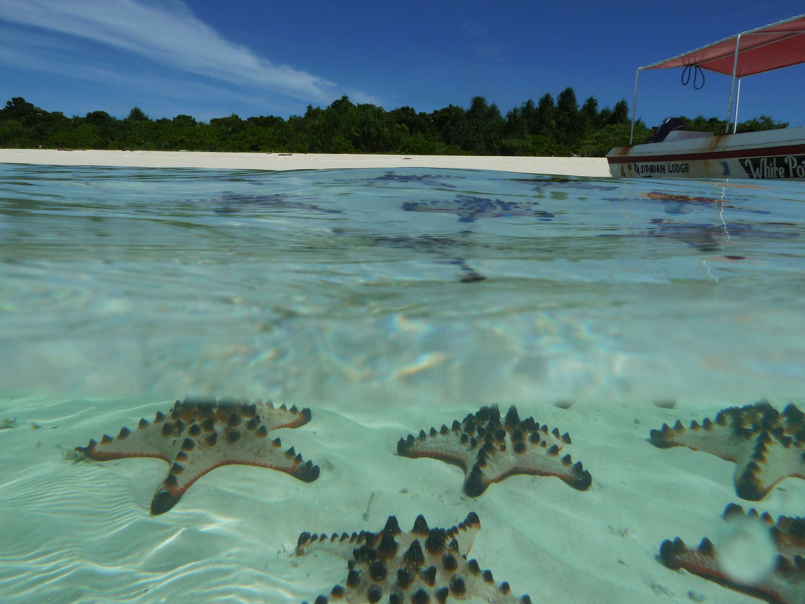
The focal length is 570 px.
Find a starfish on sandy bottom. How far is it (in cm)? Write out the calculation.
Pixel: (206, 442)
Edge pixels: (76, 449), (307, 420)
Apparent size = sqrt((307 - 76)^2 + (449 - 420)^2) = 233 px
Actual size: about 24.0 cm
Distance from the camera = focal length * actual size / apparent size = 570 * 24.0 / 233 = 58.7 cm
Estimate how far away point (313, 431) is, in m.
0.642
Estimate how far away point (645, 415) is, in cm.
64.6
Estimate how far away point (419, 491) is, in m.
0.568
